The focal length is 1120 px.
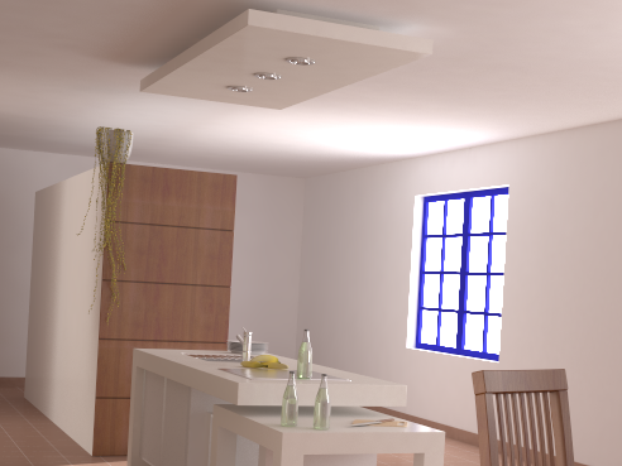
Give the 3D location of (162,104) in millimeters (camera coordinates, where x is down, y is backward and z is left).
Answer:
(-929, -8350, 1067)

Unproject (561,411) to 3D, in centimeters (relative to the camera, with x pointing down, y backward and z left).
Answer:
(46, -283, -65)

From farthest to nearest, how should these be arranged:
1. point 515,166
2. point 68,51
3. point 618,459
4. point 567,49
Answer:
point 515,166 > point 618,459 > point 68,51 > point 567,49

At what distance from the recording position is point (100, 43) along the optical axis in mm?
6333

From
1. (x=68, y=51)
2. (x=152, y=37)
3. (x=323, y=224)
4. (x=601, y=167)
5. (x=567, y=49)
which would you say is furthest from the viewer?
(x=323, y=224)

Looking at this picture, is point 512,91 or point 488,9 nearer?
point 488,9

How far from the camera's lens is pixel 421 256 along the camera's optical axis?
10.5 meters

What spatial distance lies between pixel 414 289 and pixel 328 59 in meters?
5.14

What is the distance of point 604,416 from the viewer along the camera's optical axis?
746 centimetres

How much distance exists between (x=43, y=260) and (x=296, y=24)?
5973 mm

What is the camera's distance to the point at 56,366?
9389 millimetres

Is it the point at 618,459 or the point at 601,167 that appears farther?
the point at 601,167

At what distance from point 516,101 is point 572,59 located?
4.44 feet

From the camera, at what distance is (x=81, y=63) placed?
22.9 ft

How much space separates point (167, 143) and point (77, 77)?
326 cm

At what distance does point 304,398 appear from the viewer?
503 centimetres

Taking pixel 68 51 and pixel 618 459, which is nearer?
pixel 68 51

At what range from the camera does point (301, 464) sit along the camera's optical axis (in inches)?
178

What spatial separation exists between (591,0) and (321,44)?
1.27 metres

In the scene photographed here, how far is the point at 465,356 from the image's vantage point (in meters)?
9.46

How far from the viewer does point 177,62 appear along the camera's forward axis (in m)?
6.14

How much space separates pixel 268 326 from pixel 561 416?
10379 mm

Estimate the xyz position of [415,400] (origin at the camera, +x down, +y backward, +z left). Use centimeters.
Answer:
(154, -1018, -96)
